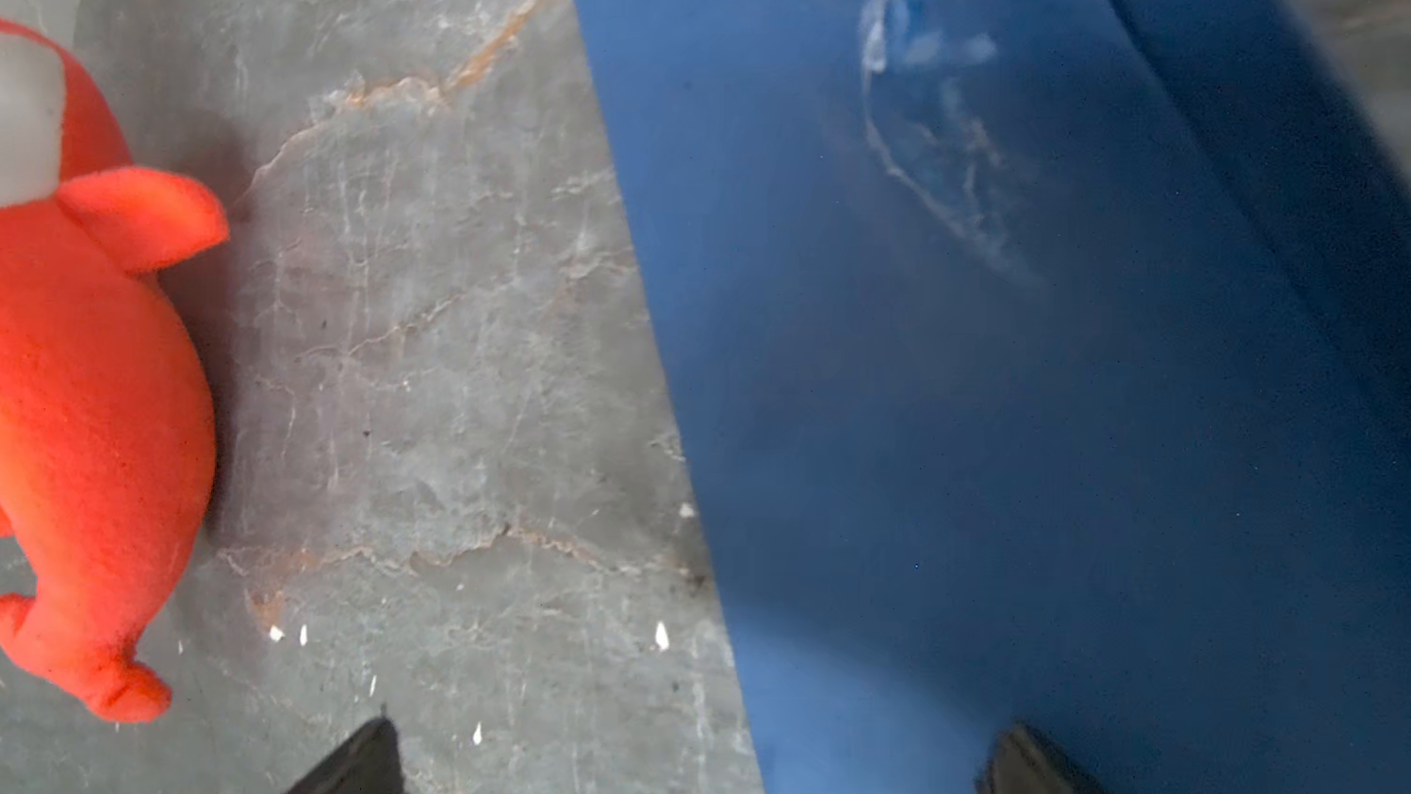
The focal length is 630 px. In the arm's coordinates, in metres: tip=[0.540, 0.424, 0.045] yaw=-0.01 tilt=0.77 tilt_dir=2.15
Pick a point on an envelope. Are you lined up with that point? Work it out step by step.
Envelope: pixel (1010, 409)
Where the gripper would land if lowered straight down: (760, 698)
Error right in the image ≈ 0.045 m
Error up in the image ≈ 0.047 m
Image right, in the arm's axes = (cos(yaw), sin(yaw)) = (cos(-0.01), sin(-0.01)) = (1.000, -0.010)
Image up, in the arm's axes = (-sin(yaw), cos(yaw)) = (0.010, 1.000)
Move = error right × image right + error up × image up = 0.045 × (1.000, -0.010) + 0.047 × (0.010, 1.000) = (0.045, 0.047) m
Target = tip + move = (0.540, 0.424) + (0.045, 0.047) = (0.585, 0.471) m
Length of the move = √(0.045² + 0.047²) = 0.065 m
Lined up (within 0.02 m)? 0.065 ≥ 0.02, so no
